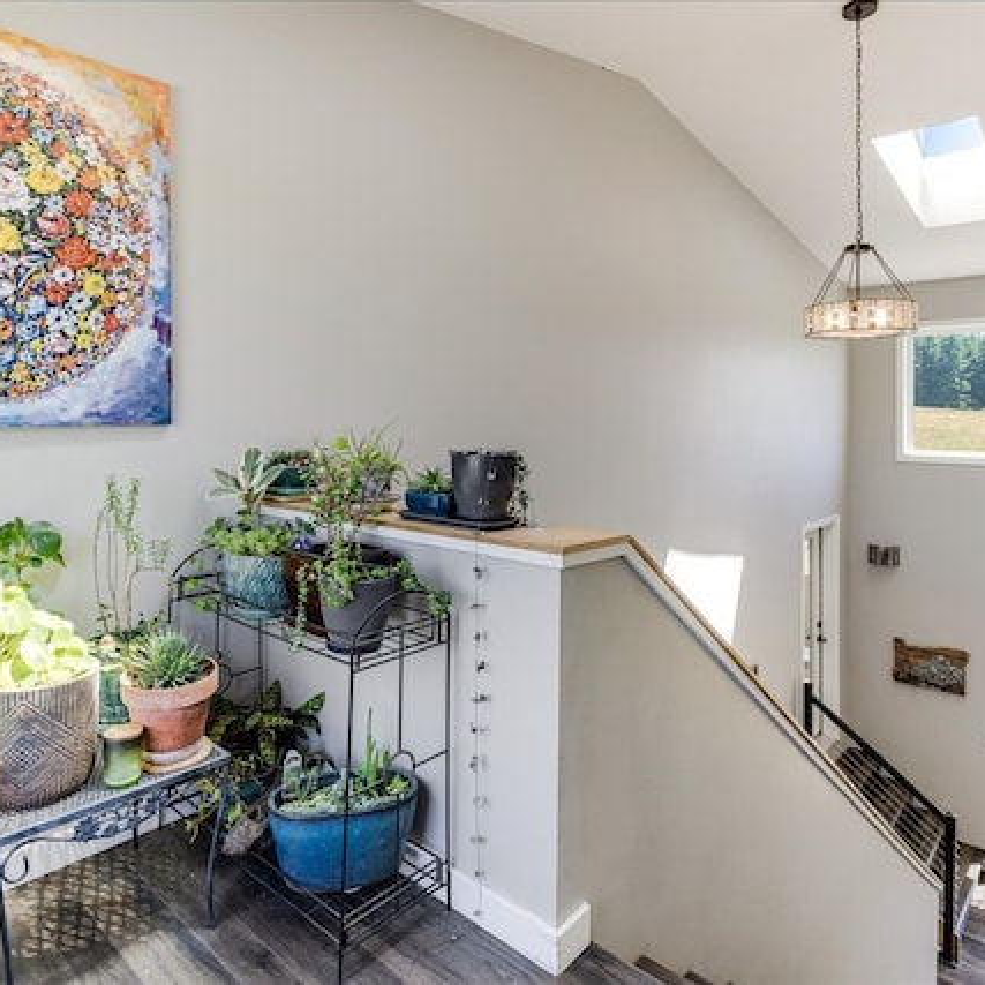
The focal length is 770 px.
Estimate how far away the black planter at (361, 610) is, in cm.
187.7
